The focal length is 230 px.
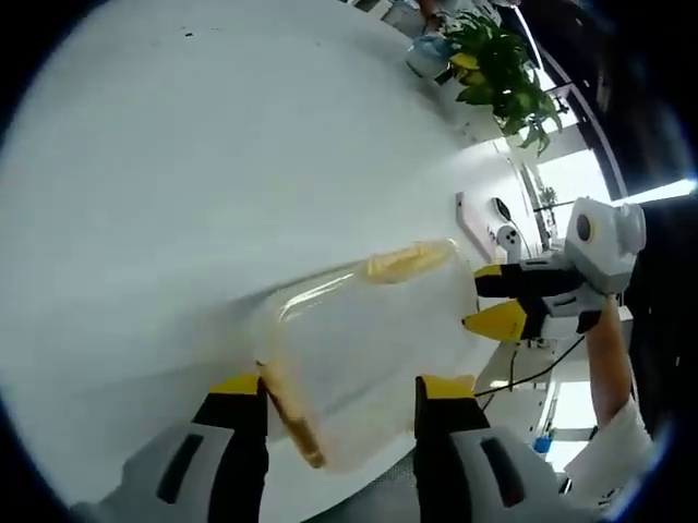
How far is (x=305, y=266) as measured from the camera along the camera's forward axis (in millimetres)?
179

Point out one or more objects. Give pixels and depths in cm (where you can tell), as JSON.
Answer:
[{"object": "leafy potted plant", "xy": [502, 71]}, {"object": "wide white worktop", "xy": [207, 163], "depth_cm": 14.2}, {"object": "yellow latch", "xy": [292, 412]}]

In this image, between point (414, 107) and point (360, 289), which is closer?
point (360, 289)

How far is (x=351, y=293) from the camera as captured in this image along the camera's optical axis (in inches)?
7.83

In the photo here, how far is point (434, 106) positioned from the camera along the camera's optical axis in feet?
1.404

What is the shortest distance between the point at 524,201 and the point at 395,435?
1314 mm

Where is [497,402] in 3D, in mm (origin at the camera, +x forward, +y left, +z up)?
(1882, -1738, -1523)

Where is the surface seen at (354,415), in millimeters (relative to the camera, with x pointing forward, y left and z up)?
(180, -8, -133)

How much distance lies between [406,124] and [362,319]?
1.032 feet

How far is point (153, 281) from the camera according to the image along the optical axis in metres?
0.112

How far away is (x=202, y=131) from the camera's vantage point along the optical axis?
14.0 cm

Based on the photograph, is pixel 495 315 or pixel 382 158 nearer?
pixel 495 315

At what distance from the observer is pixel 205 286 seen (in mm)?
133

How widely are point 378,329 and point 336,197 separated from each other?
5.07 inches

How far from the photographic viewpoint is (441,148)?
0.372 metres

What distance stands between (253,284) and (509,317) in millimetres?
184

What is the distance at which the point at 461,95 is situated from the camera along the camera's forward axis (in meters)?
0.347

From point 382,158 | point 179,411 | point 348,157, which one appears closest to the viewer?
point 179,411
